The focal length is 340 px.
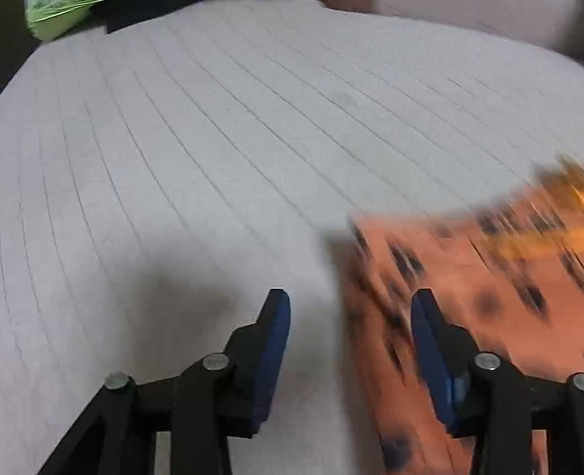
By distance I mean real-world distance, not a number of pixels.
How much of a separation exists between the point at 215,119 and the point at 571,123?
45.2 cm

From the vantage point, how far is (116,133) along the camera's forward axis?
13.14 inches

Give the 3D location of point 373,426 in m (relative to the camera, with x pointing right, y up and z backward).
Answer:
(0.046, -0.119, -0.185)

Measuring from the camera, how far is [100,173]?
30.6 centimetres

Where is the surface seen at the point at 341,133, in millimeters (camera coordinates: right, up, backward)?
(45, 98, -309)

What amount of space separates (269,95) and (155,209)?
0.171 metres

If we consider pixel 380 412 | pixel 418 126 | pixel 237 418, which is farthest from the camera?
pixel 418 126

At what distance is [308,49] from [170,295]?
340 millimetres

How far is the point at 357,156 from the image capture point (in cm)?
29.3

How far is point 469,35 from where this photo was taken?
40.6cm

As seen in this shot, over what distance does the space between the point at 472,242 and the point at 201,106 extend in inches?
11.69

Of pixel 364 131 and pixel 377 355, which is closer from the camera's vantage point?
pixel 377 355

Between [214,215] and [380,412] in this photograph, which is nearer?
[380,412]

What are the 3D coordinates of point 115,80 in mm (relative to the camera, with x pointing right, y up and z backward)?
(-251, 203, -385)

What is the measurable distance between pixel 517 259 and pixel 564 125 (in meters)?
0.278

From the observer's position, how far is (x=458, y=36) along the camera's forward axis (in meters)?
0.408

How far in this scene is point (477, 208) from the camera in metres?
0.257

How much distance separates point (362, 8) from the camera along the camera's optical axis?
412 millimetres

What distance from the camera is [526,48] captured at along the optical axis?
1.343 ft

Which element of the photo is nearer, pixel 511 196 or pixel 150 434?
pixel 150 434

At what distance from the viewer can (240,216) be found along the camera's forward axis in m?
0.267

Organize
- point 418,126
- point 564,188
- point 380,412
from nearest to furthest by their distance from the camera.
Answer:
point 380,412 < point 564,188 < point 418,126

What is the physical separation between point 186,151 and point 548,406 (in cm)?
32.6
